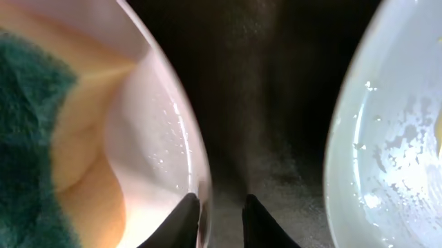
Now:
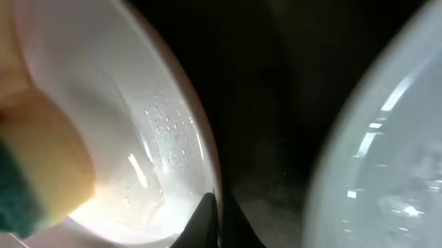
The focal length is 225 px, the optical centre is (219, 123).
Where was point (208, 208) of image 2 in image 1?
on the gripper
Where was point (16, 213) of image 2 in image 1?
out of view
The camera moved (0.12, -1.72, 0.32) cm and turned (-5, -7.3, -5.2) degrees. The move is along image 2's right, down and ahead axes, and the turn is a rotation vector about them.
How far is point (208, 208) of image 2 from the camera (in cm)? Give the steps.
Match in image 1: it moves with the camera, so can't triangulate
Depth ≈ 7.8 cm
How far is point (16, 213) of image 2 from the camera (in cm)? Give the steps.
Match in image 1: out of view, so can't triangulate
Depth ≈ 10.5 cm
